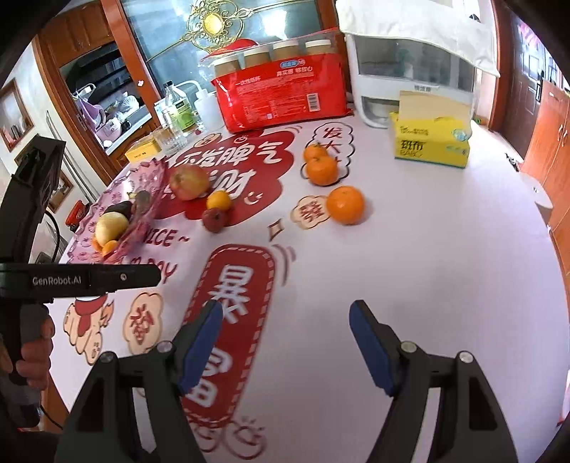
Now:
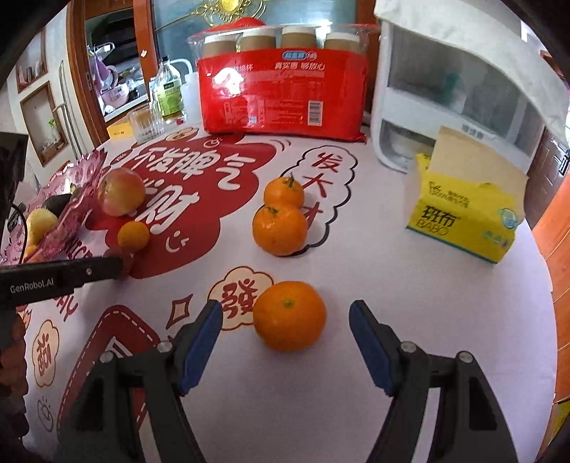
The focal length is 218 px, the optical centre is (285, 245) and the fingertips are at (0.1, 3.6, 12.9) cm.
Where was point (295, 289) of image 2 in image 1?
[345, 187]
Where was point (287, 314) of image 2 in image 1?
[346, 197]
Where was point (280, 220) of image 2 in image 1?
[323, 163]
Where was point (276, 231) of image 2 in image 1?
[322, 169]
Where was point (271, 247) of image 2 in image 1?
[322, 179]
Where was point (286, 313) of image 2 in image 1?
[345, 196]
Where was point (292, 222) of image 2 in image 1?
[329, 163]
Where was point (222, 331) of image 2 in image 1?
[309, 229]
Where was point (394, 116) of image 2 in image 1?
[369, 93]
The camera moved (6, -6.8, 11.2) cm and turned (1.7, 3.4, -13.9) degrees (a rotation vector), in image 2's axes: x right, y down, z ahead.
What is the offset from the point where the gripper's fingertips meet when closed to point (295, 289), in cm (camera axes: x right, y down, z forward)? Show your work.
In image 1: (345, 187)
Lens distortion: small
Without the rotation = (345, 187) rotated by (-1.7, -3.4, 13.9) degrees = (342, 209)
Parallax in y = 209 - 289 = -80 px
Pixels from centre = 209 - 245 = -36 px
Depth = (focal length * move down - pixels from centre * move ahead) / parallax = (218 * (-6.8) - (-36) * 11.2) / (-80) = (-1482.4 - (-403.2)) / (-80) = -1079.2 / (-80) = 13.5 cm
Right of the camera = (x - centre x) * depth / focal length = (295 - 285) * 13.5 / 218 = 0.6 cm
Down from the camera = (y - centre y) * depth / focal length = (289 - 245) * 13.5 / 218 = 2.7 cm
Offset = (right, down, depth) - fingertips = (0.6, 2.7, 13.5) - (0.1, 3.6, 12.9) = (0.5, -0.9, 0.6) cm
Between the fingers? maybe
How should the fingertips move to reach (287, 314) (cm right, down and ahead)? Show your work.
In image 1: (346, 197)
Lens distortion: small
Without the rotation = (346, 197) rotated by (-1.7, -3.4, 13.9) degrees = (341, 219)
Parallax in y = 219 - 314 = -95 px
Pixels from centre = 219 - 245 = -26 px
Depth = (focal length * move down - pixels from centre * move ahead) / parallax = (218 * (-6.8) - (-26) * 11.2) / (-95) = (-1482.4 - (-291.2)) / (-95) = -1191.2 / (-95) = 12.5 cm
Right of the camera = (x - centre x) * depth / focal length = (287 - 285) * 12.5 / 218 = 0.1 cm
Down from the camera = (y - centre y) * depth / focal length = (314 - 245) * 12.5 / 218 = 4.0 cm
Offset = (right, down, depth) - fingertips = (0.1, 4.0, 12.5) - (0.1, 3.6, 12.9) = (0.0, 0.4, -0.4) cm
Between the fingers? yes
